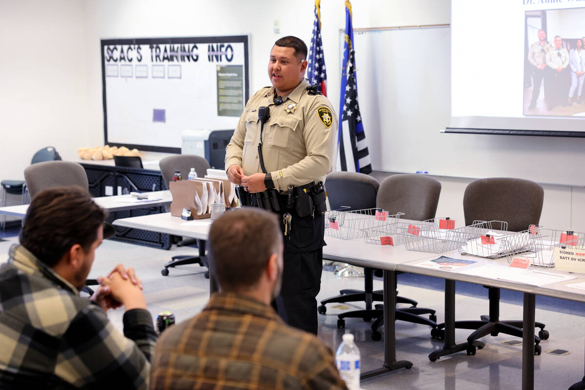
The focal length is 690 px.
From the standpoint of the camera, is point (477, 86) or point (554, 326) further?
point (477, 86)

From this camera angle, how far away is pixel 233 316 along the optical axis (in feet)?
4.41

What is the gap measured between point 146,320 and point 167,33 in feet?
21.0

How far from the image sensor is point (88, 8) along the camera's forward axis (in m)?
8.51

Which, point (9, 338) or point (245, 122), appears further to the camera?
point (245, 122)

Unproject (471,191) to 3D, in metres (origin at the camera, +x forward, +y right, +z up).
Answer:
(4.36, 1.12, 0.02)

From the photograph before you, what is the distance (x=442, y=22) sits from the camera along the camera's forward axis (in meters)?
5.65

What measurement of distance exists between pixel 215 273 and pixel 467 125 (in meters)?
4.49

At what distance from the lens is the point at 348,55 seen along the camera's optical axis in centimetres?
608

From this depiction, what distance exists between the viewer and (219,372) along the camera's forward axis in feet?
4.20

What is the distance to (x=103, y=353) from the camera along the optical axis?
5.05 ft

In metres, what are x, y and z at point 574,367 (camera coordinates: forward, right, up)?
(3.78, 1.54, -0.94)

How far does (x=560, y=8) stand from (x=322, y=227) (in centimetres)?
282

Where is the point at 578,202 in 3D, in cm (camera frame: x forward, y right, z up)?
(510, 210, -5)

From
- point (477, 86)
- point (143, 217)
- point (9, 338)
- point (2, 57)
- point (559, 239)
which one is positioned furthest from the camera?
point (2, 57)

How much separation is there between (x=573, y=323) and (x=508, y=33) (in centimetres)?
221

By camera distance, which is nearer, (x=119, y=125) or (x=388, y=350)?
(x=388, y=350)

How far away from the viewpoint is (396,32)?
596cm

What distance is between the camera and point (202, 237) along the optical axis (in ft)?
12.6

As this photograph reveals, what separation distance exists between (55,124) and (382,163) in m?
4.29

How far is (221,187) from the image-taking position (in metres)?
4.50

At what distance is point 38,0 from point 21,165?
6.32 feet

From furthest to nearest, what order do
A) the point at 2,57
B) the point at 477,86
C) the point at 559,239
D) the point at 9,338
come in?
the point at 2,57, the point at 477,86, the point at 559,239, the point at 9,338
